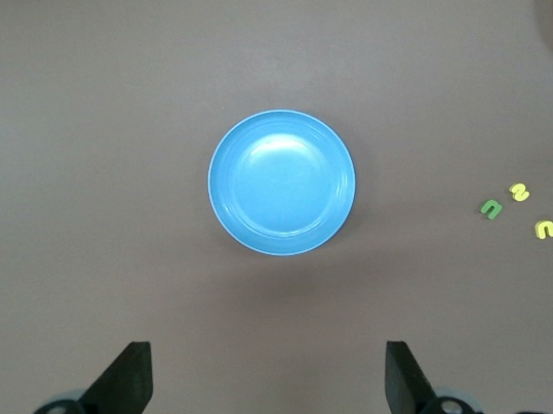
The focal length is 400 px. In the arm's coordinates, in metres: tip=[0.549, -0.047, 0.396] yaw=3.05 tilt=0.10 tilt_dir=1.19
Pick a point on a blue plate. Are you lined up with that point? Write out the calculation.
Blue plate: pixel (282, 181)
Where the gripper would land: (295, 193)
Error right in the picture ≈ -0.018 m
Error up in the picture ≈ 0.016 m
Picture right, in the arm's axes = (cos(yaw), sin(yaw)) = (cos(3.05), sin(3.05)) = (-0.996, 0.091)
Picture up, in the arm's axes = (-sin(yaw), cos(yaw)) = (-0.091, -0.996)
Move = error right * picture right + error up * picture up = -0.018 * (-0.996, 0.091) + 0.016 * (-0.091, -0.996) = (0.016, -0.018) m
Target = tip + move = (0.549, -0.047) + (0.016, -0.018) = (0.565, -0.065) m
Length of the move = sqrt(0.016^2 + (-0.018)^2) = 0.024 m
Lined up (within 0.02 m)? 0.024 >= 0.02, so no
